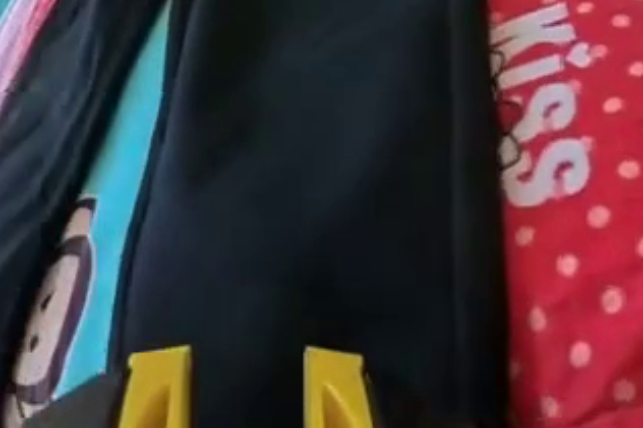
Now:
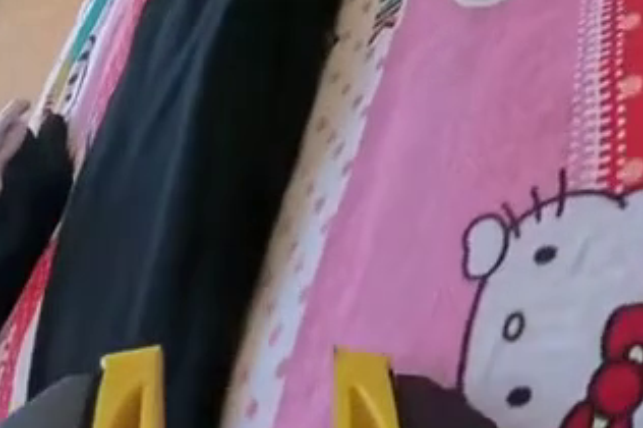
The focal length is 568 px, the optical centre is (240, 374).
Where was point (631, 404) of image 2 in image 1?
[478, 147]
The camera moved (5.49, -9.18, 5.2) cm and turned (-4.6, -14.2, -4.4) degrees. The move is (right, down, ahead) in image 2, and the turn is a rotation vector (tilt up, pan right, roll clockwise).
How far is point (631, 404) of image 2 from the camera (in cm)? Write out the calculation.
In image 1: (478, 147)
Lens distortion: too large to triangulate
Depth by eye: about 9.8 cm
